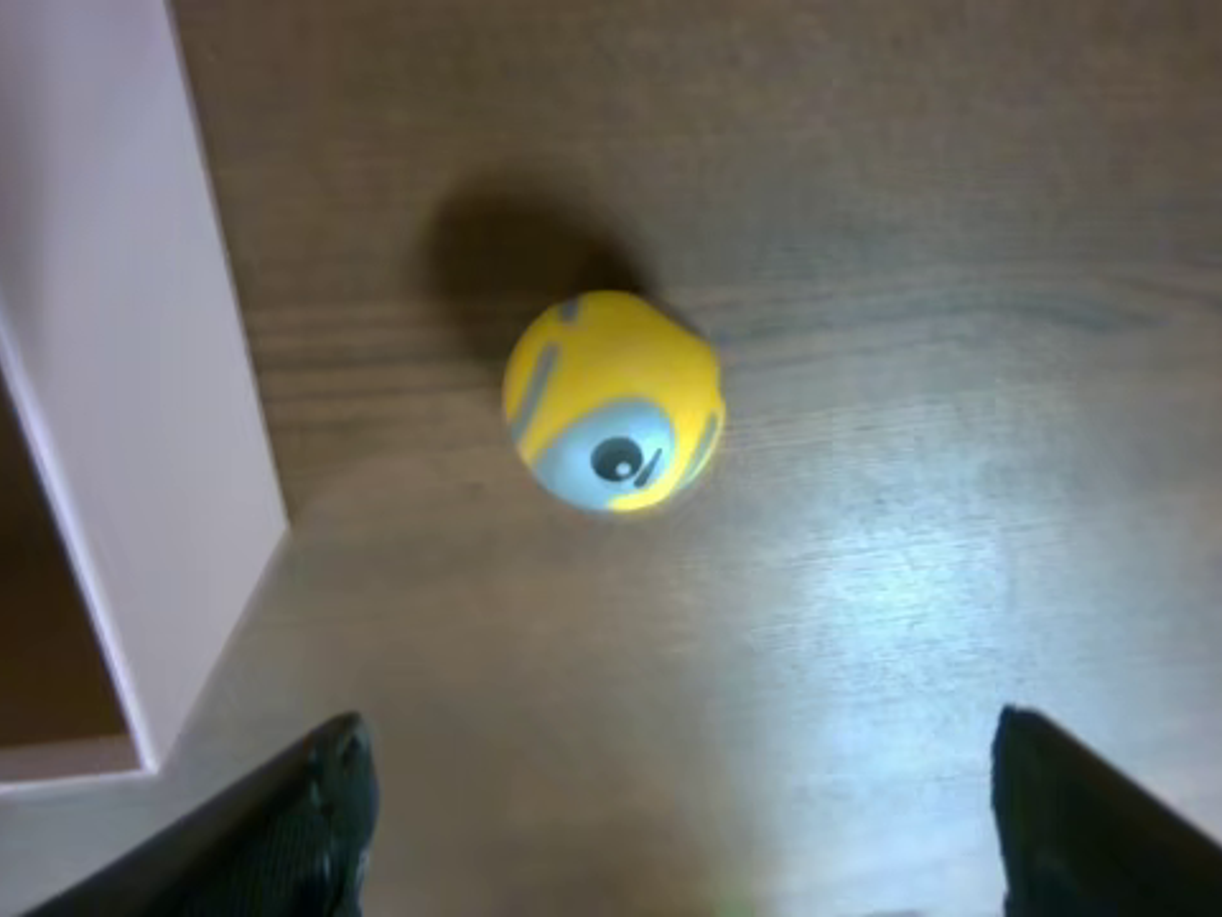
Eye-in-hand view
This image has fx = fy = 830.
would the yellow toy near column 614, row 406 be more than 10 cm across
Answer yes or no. no
